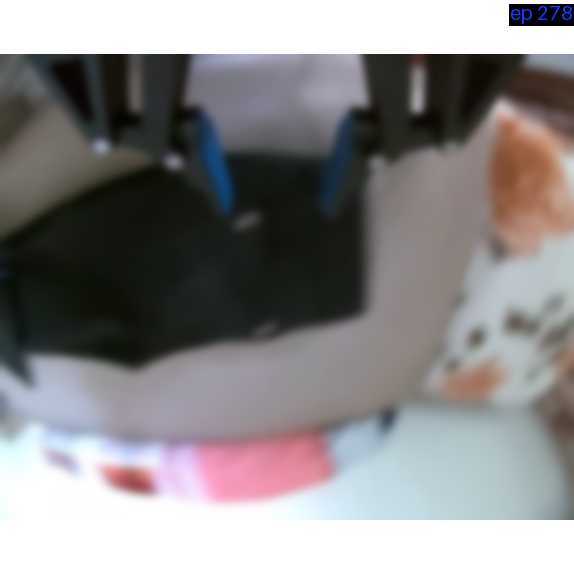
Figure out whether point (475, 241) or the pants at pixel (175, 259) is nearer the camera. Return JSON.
{"answer": "pants at pixel (175, 259)"}

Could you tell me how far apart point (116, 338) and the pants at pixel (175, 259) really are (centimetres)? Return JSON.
{"answer_cm": 14.9}

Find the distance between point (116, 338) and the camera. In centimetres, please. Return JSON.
{"answer_cm": 24.6}

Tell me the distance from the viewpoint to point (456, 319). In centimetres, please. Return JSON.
{"answer_cm": 35.9}

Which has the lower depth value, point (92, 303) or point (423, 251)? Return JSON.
{"answer": "point (92, 303)"}

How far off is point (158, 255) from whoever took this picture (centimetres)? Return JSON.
{"answer_cm": 19.0}

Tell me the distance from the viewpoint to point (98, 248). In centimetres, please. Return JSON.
{"answer_cm": 18.1}

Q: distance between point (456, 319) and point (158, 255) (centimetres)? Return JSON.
{"answer_cm": 43.9}

